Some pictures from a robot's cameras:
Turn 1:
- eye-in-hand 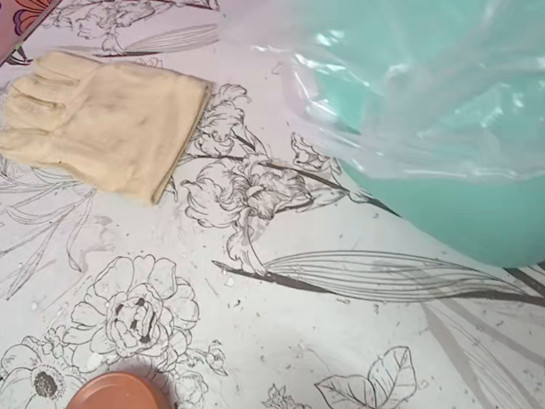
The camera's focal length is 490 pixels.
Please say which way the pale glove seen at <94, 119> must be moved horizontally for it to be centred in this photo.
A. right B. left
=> A
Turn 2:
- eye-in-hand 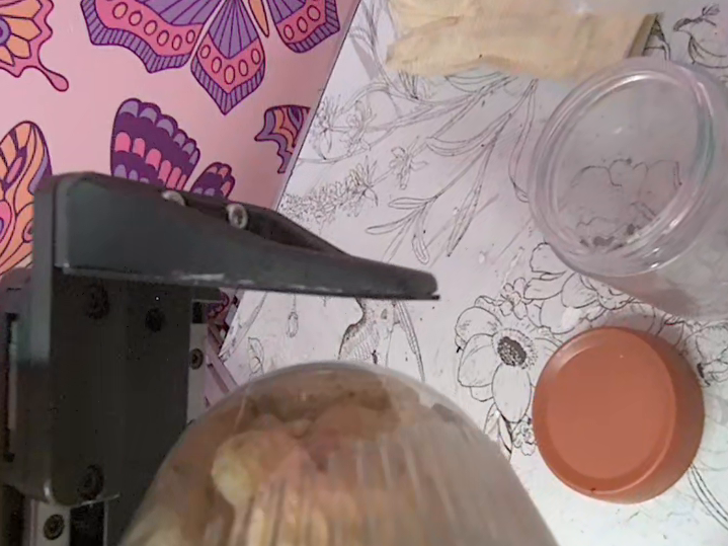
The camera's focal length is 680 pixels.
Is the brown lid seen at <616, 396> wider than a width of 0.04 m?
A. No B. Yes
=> B
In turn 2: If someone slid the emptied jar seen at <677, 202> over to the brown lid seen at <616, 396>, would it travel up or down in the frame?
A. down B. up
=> A
